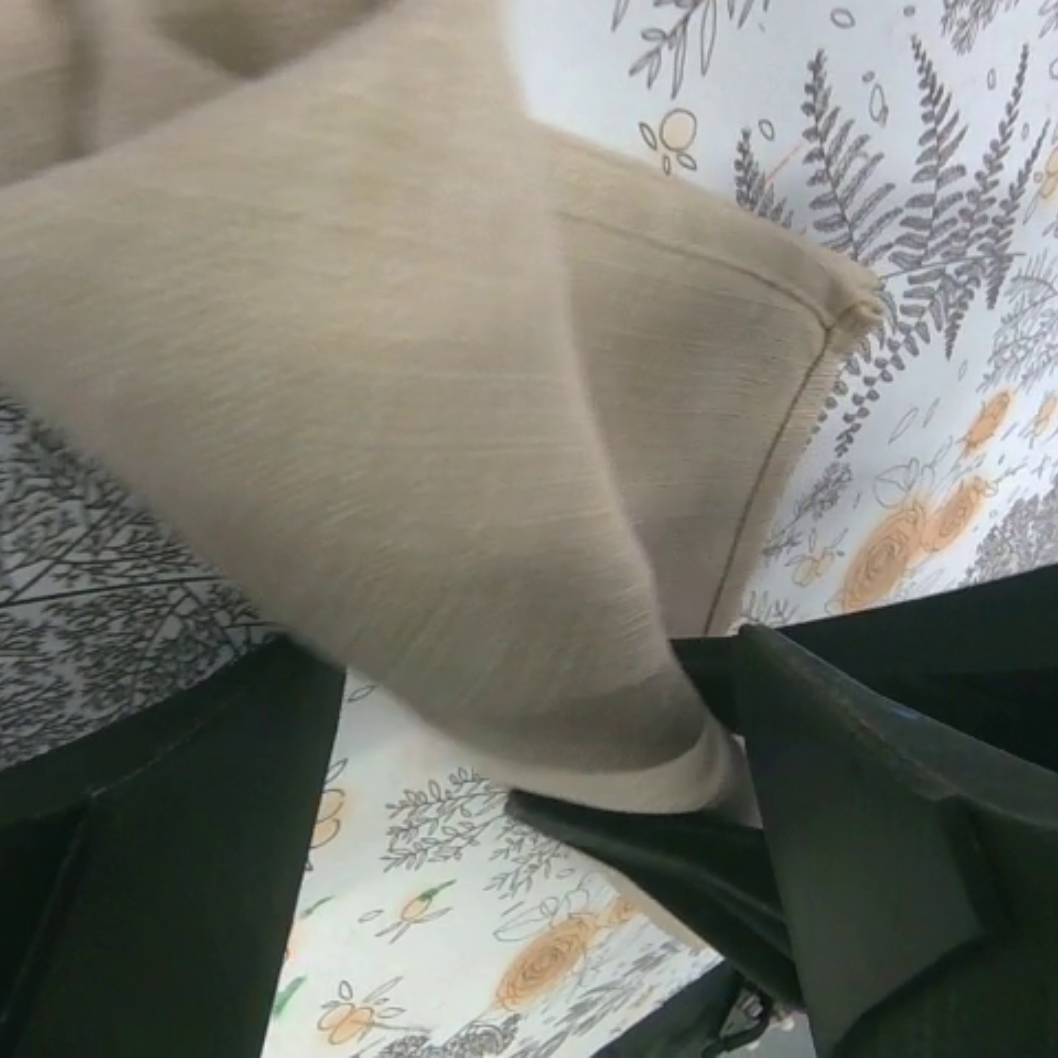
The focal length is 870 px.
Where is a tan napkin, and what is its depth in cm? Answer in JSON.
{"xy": [424, 362], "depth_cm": 10.6}
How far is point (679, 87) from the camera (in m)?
0.14
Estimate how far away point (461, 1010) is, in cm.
26.3
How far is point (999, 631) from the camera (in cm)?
14.4
